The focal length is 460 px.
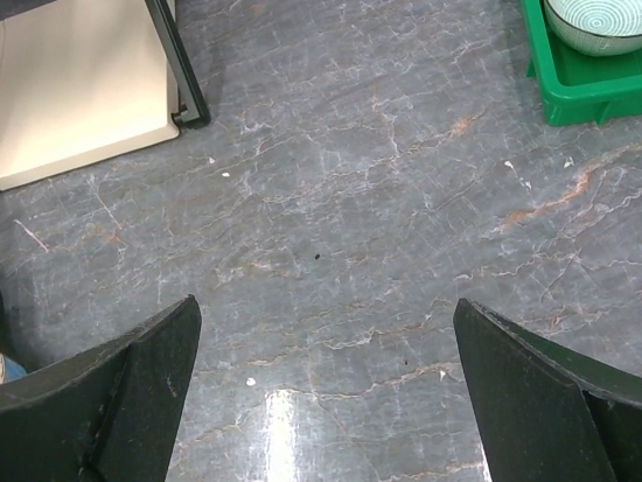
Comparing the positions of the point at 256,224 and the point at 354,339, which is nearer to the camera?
the point at 354,339

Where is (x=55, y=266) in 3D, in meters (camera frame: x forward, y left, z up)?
(0.477, 0.276, -0.027)

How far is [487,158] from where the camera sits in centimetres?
39.6

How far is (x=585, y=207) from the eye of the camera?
36.1cm

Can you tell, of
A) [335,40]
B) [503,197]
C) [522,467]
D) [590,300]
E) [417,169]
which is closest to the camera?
[522,467]

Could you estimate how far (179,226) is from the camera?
0.454 m

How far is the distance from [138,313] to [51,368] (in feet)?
1.194

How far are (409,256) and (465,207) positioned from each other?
64 mm

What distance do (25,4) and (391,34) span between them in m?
0.505

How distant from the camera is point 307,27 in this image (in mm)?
498

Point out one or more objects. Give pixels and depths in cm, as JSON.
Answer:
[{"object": "bowl", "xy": [614, 1], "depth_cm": 37.6}]

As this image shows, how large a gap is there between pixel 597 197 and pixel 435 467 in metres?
0.246

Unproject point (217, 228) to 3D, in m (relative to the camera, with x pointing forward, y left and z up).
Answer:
(0.443, 0.099, 0.012)

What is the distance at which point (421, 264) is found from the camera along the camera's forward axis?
0.380 metres

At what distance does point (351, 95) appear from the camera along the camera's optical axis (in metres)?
0.454

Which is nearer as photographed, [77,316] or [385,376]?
[385,376]

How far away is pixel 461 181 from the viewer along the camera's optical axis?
395mm

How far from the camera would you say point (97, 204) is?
491 millimetres
